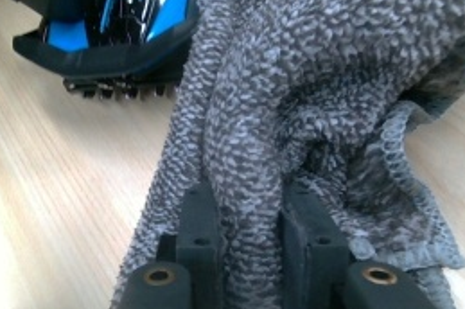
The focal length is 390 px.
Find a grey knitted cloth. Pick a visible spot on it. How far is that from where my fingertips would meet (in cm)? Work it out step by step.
Where the fingertips would meet: pixel (242, 214), depth ≈ 11.2 cm
Grey knitted cloth: pixel (336, 60), depth ≈ 8.1 cm
Ahead = object depth - fingertip depth = 8.1 - 11.2 = -3.1 cm
Right of the fingertips ≈ 1.7 cm
Down from the fingertips ≈ -3.4 cm
Total distance = √(ahead² + right² + down²) = √((-3.1)² + 1.7² + (-3.4)²) = 4.9 cm
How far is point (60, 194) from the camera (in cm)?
14.8
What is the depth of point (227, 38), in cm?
9.8
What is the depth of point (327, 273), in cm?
6.7
